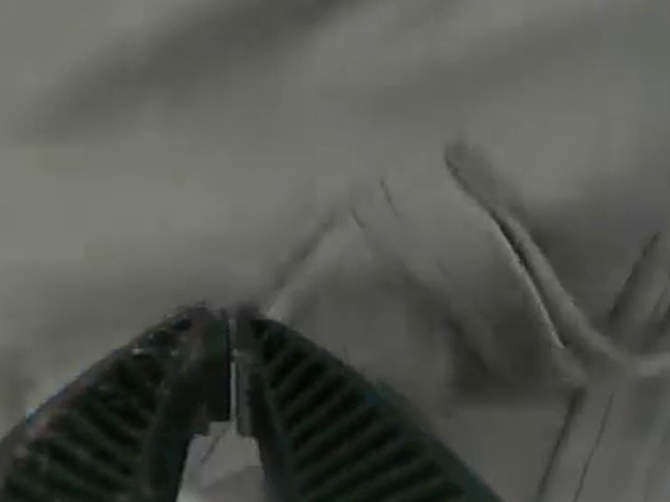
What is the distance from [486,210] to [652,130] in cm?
3.5

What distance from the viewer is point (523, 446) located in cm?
18.2

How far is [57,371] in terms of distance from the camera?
16.8cm

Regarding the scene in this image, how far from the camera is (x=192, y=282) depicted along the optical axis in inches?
6.43

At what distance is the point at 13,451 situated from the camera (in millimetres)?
96

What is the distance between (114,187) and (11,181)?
0.019 meters

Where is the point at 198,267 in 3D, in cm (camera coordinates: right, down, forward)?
(-2.7, 0.3, 16.2)

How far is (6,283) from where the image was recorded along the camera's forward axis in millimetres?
160

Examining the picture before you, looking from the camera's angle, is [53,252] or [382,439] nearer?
[382,439]

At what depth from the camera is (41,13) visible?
14.6cm

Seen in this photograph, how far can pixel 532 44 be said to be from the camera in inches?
6.18

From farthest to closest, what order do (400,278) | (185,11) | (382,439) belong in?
(400,278) → (185,11) → (382,439)

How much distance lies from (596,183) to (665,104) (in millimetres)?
19

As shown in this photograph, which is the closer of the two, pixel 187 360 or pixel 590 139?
pixel 187 360

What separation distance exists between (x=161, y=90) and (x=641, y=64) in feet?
0.298

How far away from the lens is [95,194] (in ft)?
0.516

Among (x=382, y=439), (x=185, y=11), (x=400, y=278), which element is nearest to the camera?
(x=382, y=439)

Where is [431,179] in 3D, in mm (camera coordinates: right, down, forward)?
(19, -14, 165)

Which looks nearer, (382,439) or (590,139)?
(382,439)

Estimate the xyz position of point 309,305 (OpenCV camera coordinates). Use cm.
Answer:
(-0.5, 1.1, 16.8)

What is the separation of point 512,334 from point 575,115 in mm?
46

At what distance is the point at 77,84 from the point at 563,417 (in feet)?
0.395

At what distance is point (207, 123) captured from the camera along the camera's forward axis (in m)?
0.157
